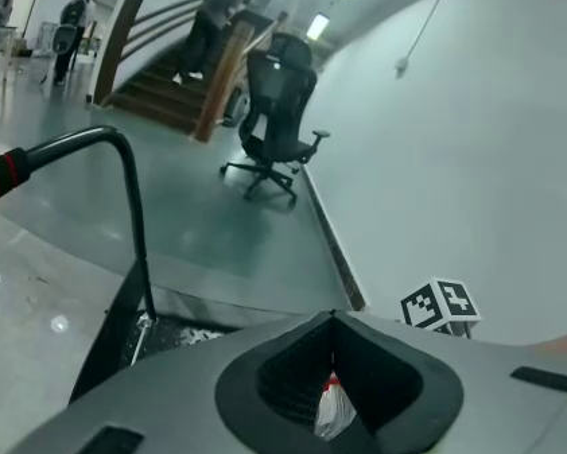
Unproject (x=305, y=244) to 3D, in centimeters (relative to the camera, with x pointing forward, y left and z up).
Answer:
(130.7, -13.6, -11.4)

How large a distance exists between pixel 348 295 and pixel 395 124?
1040 millimetres

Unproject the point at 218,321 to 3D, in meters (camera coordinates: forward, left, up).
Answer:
(0.811, 0.272, -0.384)

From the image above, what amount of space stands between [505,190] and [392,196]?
539mm

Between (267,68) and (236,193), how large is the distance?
87.4cm

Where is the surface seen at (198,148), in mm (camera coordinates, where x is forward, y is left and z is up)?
(1957, 872, 767)

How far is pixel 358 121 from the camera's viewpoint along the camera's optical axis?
148.3 cm

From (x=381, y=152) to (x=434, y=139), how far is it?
384 millimetres

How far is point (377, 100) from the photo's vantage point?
1.278m

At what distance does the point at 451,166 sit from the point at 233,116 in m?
3.432

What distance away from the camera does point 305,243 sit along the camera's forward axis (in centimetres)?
131.4

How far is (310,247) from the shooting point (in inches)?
51.45

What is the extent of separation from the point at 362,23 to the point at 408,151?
324.2cm

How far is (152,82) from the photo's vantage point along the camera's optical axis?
2288 millimetres

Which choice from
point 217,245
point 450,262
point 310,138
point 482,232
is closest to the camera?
point 482,232

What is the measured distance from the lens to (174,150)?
171.7 cm

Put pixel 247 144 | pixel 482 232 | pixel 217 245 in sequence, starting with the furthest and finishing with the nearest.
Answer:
pixel 247 144
pixel 217 245
pixel 482 232

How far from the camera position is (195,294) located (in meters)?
0.760

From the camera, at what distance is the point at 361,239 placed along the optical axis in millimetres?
1075

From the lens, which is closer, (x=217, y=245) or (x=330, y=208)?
(x=217, y=245)

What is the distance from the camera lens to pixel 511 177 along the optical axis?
1.239 ft

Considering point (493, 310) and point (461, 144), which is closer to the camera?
point (493, 310)

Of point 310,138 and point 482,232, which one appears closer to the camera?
point 482,232
